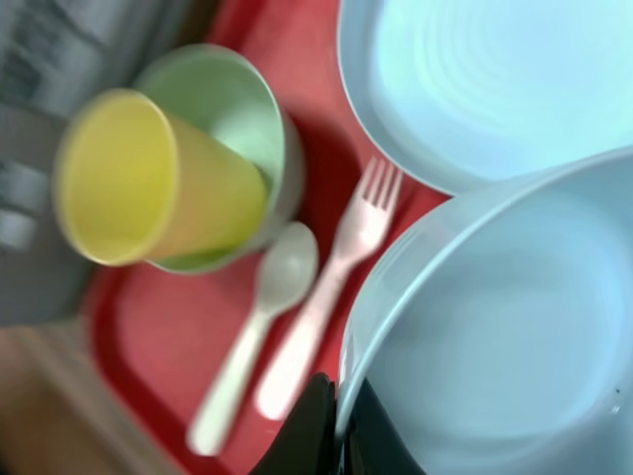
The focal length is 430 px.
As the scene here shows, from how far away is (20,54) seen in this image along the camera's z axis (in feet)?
0.77

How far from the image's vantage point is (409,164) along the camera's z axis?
8.17 inches

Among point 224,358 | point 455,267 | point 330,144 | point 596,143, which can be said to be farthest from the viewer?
point 224,358

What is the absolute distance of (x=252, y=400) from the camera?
25.8cm

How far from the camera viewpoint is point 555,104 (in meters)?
0.19

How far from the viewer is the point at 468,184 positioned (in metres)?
0.20

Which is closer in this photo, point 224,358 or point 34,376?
point 224,358

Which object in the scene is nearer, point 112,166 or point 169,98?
point 112,166

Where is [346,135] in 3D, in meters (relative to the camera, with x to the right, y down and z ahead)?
(0.017, -0.058, 0.242)

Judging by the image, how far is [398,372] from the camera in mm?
123

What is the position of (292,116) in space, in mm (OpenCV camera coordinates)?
(-14, -73, 258)

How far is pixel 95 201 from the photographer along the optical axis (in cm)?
21.9

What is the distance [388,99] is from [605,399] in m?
0.17

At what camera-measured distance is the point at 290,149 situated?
217 millimetres

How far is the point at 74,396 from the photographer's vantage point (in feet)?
1.10

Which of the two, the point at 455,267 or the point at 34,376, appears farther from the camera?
the point at 34,376

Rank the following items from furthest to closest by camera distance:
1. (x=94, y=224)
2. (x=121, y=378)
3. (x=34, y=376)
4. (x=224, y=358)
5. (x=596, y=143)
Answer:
(x=34, y=376), (x=121, y=378), (x=224, y=358), (x=94, y=224), (x=596, y=143)

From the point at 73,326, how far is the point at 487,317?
327mm

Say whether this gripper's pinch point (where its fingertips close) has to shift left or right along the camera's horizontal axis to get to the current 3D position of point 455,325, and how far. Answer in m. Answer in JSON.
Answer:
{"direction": "right", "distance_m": 0.037}

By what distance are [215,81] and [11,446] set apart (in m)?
0.35

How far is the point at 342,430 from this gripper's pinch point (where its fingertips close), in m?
0.02

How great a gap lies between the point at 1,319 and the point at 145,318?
0.10m

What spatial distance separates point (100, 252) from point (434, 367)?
16.2 cm

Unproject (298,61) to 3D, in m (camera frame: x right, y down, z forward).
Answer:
(-0.010, -0.106, 0.258)

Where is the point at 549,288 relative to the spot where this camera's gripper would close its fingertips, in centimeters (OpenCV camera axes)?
(6.5, -1.9, 2.8)

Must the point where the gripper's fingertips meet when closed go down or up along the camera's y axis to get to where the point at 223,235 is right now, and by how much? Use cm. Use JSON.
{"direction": "up", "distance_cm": 3.6}

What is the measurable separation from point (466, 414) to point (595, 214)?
0.229 feet
